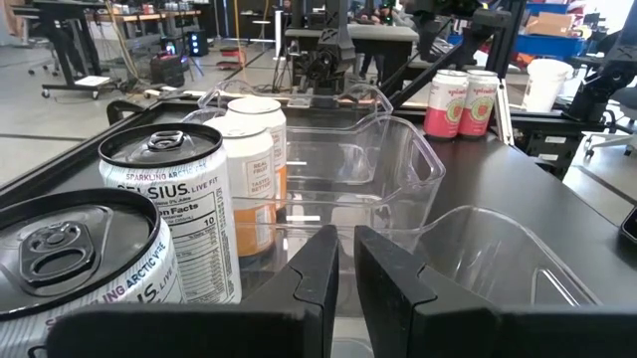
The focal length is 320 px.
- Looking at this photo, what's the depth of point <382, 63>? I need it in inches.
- 44.0 inches
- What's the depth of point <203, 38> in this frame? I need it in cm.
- 408.7 centimetres
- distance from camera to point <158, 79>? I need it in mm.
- 3392 millimetres
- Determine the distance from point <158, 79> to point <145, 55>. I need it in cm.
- 42.6 centimetres
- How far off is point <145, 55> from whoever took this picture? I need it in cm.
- 355.4 centimetres
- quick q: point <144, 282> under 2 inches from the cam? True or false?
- False
